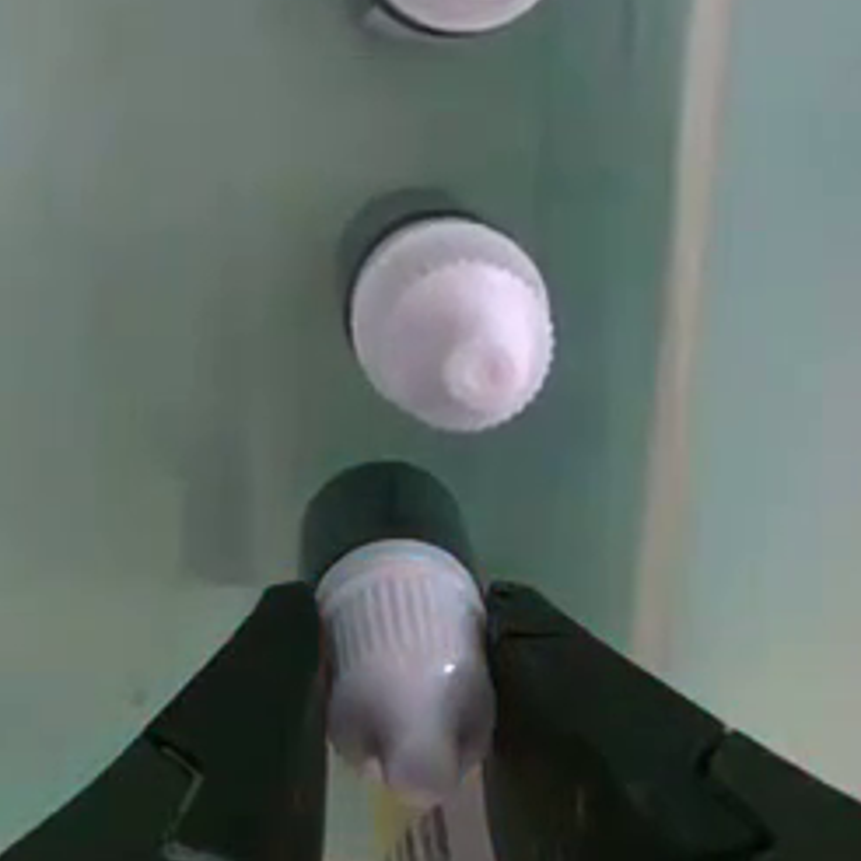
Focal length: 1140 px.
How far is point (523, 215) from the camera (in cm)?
13.1
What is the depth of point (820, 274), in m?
0.133
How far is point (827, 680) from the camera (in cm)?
15.0
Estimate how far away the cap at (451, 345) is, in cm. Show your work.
Actual size ≈ 1.8 cm
Endpoints: (451, 218), (451, 428)
Size in the image = 428 − 218 = 210 px
Distance from the camera = focal length × actual size ÷ size in the image = 1140 × 1.8 ÷ 210 = 9.8 cm
